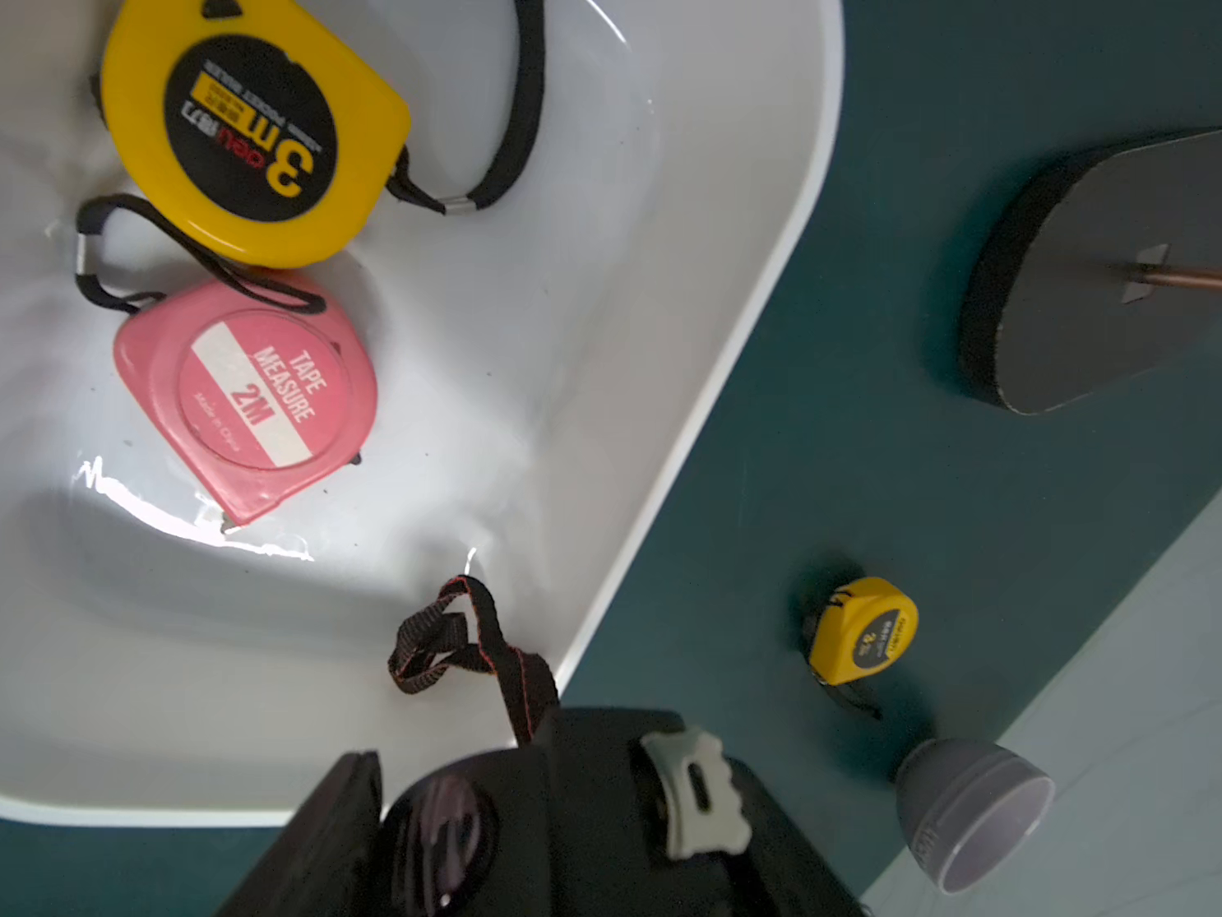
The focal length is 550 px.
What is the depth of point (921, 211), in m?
0.237
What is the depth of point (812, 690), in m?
0.352
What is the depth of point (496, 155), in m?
0.166
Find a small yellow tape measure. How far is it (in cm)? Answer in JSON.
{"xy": [866, 628], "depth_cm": 30.4}
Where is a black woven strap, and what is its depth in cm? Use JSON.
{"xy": [432, 649], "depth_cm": 18.9}
